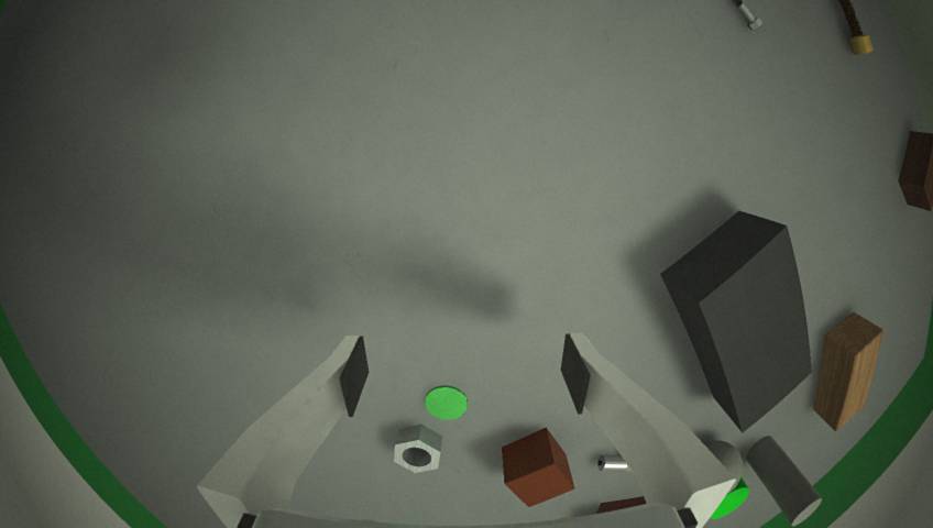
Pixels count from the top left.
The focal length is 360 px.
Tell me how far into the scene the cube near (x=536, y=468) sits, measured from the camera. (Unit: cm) 16.8cm.
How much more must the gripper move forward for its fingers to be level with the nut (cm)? 2.8cm.
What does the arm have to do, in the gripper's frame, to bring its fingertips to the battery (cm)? Right: 9.3cm; down: 10.2cm; forward: 2.0cm.
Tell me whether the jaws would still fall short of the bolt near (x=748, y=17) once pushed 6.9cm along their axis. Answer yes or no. No.
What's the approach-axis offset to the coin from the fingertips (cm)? 3.2cm.
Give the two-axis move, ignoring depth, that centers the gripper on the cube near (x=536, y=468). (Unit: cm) Right: 3.7cm; down: 7.7cm.
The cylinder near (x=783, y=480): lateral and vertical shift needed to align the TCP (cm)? Right: 23.3cm; down: 12.3cm.
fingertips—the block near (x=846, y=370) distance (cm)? 27.8cm.
